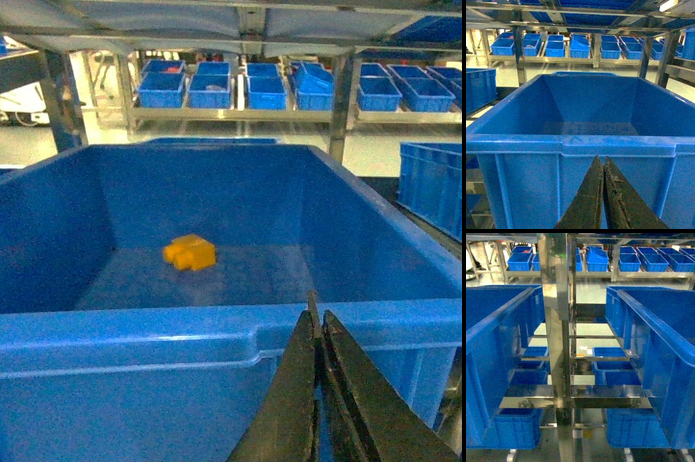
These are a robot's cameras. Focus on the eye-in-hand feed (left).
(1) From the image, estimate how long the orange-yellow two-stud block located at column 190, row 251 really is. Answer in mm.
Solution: about 78 millimetres
